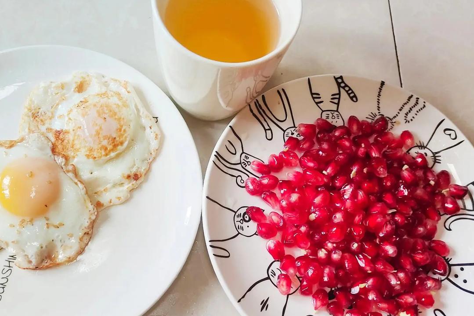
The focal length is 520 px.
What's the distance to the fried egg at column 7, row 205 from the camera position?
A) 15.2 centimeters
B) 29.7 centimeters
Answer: B)
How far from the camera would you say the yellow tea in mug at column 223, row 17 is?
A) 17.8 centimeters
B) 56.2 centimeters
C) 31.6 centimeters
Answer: C)
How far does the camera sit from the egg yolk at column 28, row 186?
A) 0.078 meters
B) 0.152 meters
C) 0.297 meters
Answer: C)
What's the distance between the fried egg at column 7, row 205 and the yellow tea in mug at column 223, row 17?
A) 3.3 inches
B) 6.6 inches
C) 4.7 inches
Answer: B)
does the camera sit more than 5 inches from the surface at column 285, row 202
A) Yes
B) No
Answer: A)
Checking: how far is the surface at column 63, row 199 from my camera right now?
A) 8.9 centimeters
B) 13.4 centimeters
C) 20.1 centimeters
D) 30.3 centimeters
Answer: D)
